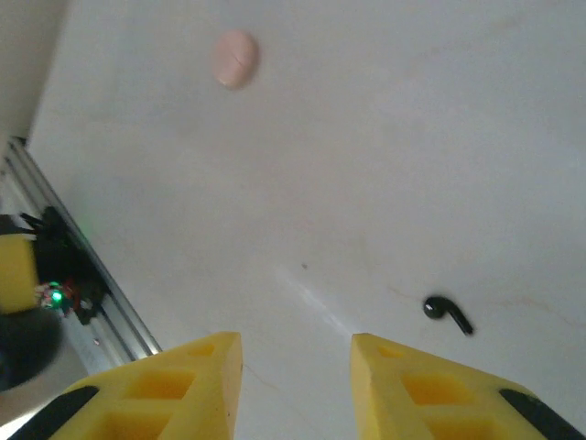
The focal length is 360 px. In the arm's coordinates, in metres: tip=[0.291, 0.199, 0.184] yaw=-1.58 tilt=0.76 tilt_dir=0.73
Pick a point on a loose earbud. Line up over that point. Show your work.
Loose earbud: pixel (437, 306)
Going straight down, the gripper lands at: (432, 287)
Error right in the picture ≈ 0.004 m
Error up in the picture ≈ -0.011 m
Picture right, in the arm's axes = (cos(yaw), sin(yaw)) = (cos(-1.58), sin(-1.58)) = (-0.009, -1.000)
Picture up, in the arm's axes = (-sin(yaw), cos(yaw)) = (1.000, -0.009)
Move = error right · picture right + error up · picture up = 0.004 · (-0.009, -1.000) + (-0.011) · (1.000, -0.009) = (-0.011, -0.004) m
New position = tip + move = (0.291, 0.199) + (-0.011, -0.004) = (0.280, 0.195) m
Length of the move = √((-0.011)² + (-0.004)²) = 0.012 m
Lined up before the move (within 0.02 m)? 0.012 < 0.02, so yes
